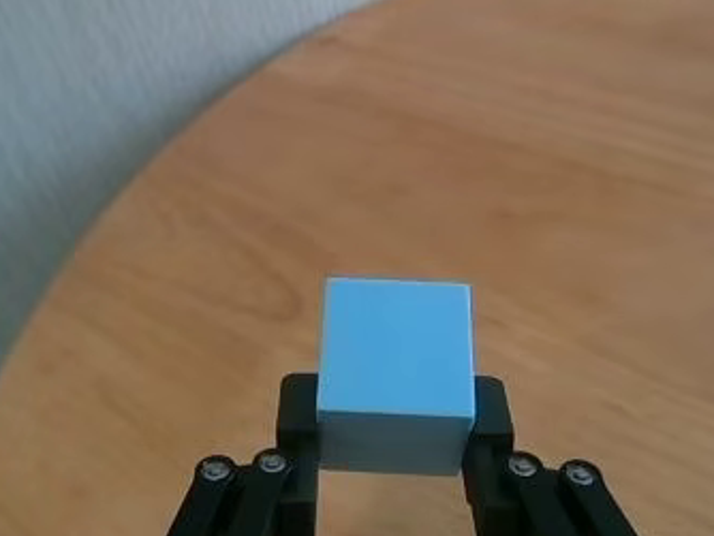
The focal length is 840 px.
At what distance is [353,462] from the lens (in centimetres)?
17.1

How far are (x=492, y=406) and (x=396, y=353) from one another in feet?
0.07

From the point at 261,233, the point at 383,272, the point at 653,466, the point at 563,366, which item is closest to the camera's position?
the point at 653,466

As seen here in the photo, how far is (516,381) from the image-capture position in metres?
0.27

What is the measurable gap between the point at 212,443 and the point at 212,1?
20.9 centimetres

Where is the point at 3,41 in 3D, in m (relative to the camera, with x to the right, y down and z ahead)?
(-0.152, -0.097, 0.348)

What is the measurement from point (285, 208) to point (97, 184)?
0.424 ft

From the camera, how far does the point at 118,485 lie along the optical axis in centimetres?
27.5

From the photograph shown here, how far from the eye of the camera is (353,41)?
40.3 centimetres

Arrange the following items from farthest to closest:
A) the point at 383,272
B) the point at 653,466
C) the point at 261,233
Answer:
the point at 261,233
the point at 383,272
the point at 653,466

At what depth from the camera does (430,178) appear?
336mm

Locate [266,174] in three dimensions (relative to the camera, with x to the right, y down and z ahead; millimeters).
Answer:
(-39, -40, 355)

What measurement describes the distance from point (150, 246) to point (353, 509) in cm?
14.3

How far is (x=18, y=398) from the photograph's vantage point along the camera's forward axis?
30.4cm

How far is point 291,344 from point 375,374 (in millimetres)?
141

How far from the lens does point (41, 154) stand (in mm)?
393

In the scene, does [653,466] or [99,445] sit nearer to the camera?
[653,466]

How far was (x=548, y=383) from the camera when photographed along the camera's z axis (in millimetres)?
271

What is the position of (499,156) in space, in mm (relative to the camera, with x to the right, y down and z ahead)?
(57, -45, 337)

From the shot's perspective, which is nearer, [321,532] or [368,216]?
[321,532]

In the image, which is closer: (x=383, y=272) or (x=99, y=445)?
(x=99, y=445)

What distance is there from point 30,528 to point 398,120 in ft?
0.69

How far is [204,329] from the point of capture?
0.31 metres
